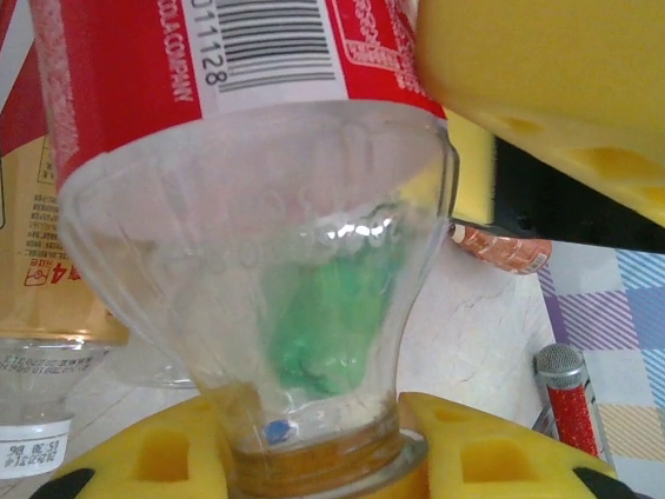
Question: Could you estimate how far the tan-labelled bottle @ <18, 231> is from the camera? No need to be exact.
Answer: Roughly 15 centimetres

Question: depth check: the red-labelled bottle @ <278, 279> vs pixel <40, 357>, which is farther
Answer: Pixel <40, 357>

Question: Measure pixel <396, 155> to pixel <406, 439>, straight line. No need to be exact.
Answer: Roughly 4 centimetres

